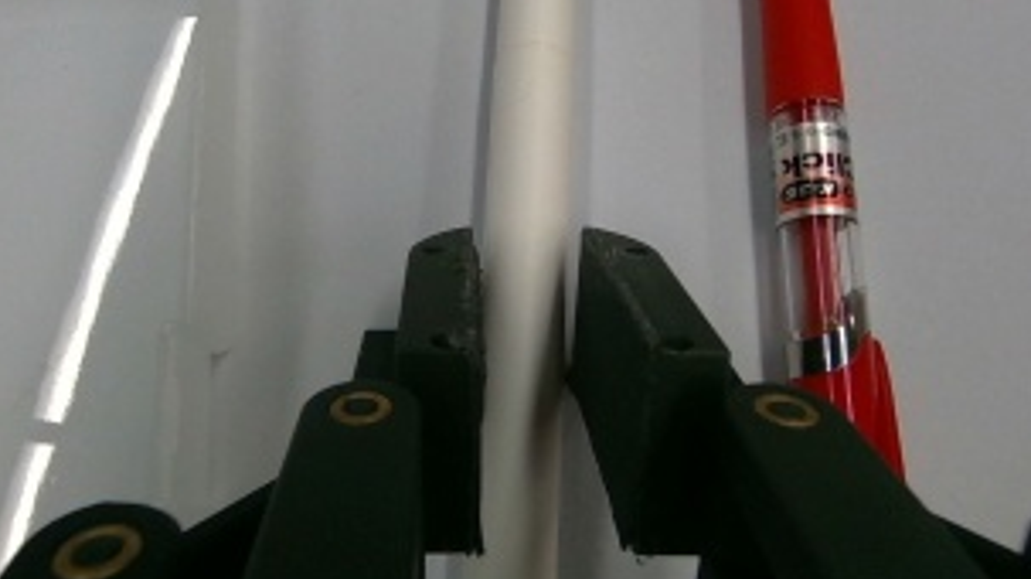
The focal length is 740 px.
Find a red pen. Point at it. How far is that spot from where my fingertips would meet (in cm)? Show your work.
Where the fingertips would meet: at (525, 291), depth ≈ 11.4 cm
Red pen: at (835, 352), depth ≈ 10.3 cm
Forward = object depth - fingertip depth = 10.3 - 11.4 = -1.1 cm
Right of the fingertips ≈ 4.3 cm
Down from the fingertips ≈ 0.8 cm
Distance = sqrt(forward^2 + right^2 + down^2) = sqrt((-1.1)^2 + 4.3^2 + 0.8^2) = 4.5 cm
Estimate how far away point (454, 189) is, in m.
0.121
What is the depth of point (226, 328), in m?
0.114
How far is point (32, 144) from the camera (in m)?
0.123
